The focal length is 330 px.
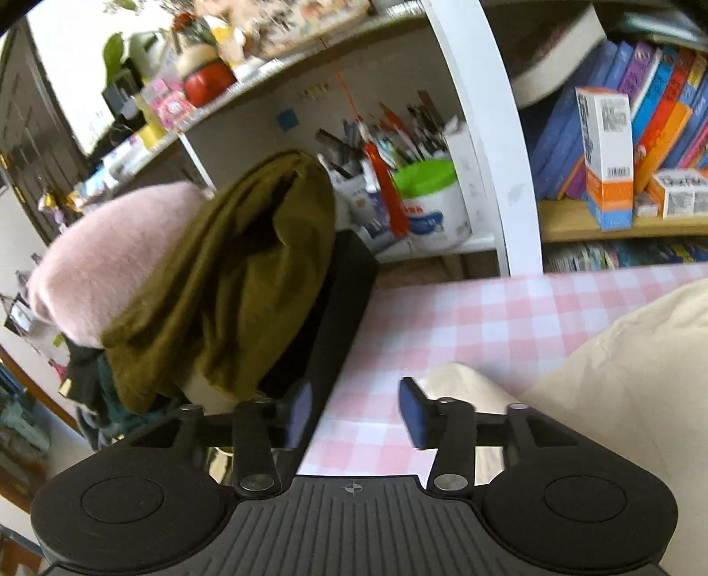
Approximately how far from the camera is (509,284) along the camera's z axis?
32.5 centimetres

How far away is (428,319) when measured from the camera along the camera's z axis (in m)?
0.335

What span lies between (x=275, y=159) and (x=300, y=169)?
0.026 m

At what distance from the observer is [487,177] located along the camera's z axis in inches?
11.16

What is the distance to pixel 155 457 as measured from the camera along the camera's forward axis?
60 mm

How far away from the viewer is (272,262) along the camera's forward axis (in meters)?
0.240

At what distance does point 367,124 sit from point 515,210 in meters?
0.325

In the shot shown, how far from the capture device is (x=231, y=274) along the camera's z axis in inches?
9.46

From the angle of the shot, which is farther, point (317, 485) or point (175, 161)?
point (175, 161)

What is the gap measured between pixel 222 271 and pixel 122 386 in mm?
131

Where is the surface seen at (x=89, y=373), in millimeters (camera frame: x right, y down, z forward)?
(-371, 95, 344)

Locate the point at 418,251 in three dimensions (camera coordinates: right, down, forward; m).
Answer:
(0.084, -0.071, 0.428)

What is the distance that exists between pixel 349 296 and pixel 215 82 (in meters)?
0.345

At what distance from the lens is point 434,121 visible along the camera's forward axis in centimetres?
43.3

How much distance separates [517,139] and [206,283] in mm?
286

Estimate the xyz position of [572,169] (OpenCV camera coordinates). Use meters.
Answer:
(0.253, -0.159, 0.301)

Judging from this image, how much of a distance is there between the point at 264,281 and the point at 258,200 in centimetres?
6.1

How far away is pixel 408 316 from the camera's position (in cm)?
35.1

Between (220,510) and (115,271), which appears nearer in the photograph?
(220,510)

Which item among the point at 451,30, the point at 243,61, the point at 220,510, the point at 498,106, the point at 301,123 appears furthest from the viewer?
the point at 301,123

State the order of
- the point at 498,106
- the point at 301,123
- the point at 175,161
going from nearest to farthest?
the point at 498,106 < the point at 175,161 < the point at 301,123

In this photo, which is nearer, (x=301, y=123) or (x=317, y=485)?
(x=317, y=485)

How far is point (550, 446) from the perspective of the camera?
7.0 centimetres
